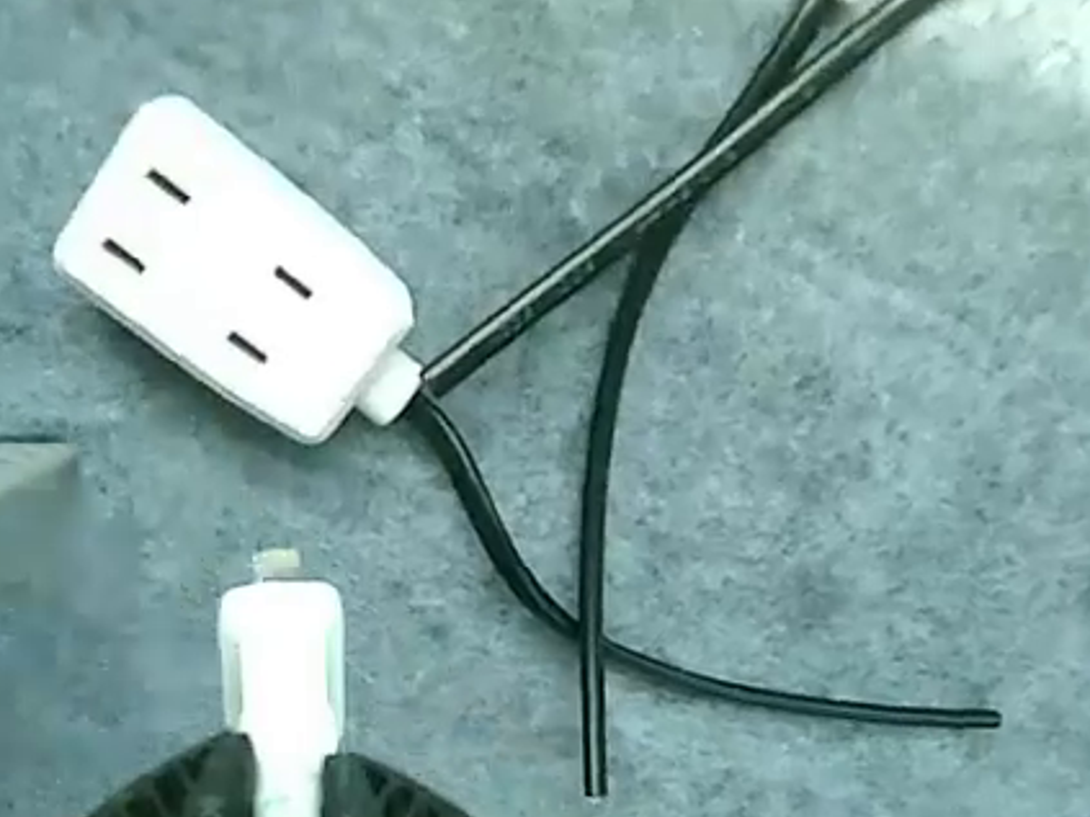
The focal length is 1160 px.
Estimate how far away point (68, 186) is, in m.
0.184
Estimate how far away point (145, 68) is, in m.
0.177
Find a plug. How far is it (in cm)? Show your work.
Pixel: (194, 243)
Opposite edges: (101, 170), (404, 405)
Apparent size = sqrt((404 - 101)^2 + (405 - 170)^2) = 383 px
Physical size ≈ 5.7 cm
Distance from the camera = focal length * physical size / apparent size = 1160 * 5.7 / 383 = 17.3 cm
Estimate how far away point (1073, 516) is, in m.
0.197
